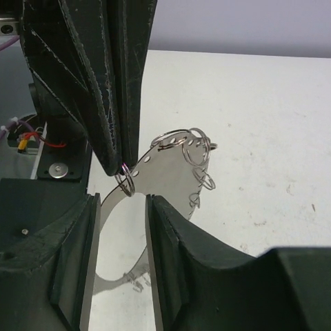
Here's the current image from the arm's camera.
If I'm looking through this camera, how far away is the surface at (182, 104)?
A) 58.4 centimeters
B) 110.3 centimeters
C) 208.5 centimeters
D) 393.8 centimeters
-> A) 58.4 centimeters
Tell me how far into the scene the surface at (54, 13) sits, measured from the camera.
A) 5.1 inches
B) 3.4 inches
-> A) 5.1 inches
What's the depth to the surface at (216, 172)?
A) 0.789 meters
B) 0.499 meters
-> B) 0.499 meters
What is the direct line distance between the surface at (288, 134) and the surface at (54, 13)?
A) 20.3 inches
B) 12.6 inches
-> A) 20.3 inches
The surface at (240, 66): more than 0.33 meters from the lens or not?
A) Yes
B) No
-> A) Yes
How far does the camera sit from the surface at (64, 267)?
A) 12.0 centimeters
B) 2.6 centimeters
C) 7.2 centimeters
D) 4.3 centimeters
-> C) 7.2 centimeters
